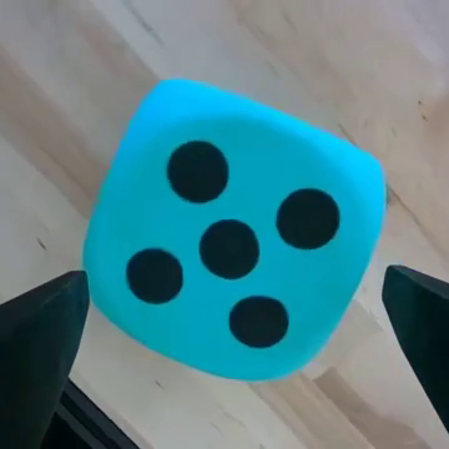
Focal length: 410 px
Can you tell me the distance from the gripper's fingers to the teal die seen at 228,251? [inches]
0.6 inches
